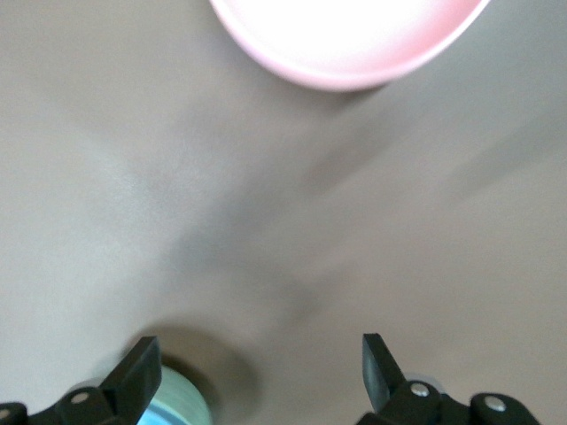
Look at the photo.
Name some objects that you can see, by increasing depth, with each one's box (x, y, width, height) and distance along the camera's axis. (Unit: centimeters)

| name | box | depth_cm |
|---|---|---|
| pink bowl | [210, 0, 280, 91] | 19.6 |
| light green cup | [138, 366, 74, 59] | 28.2 |

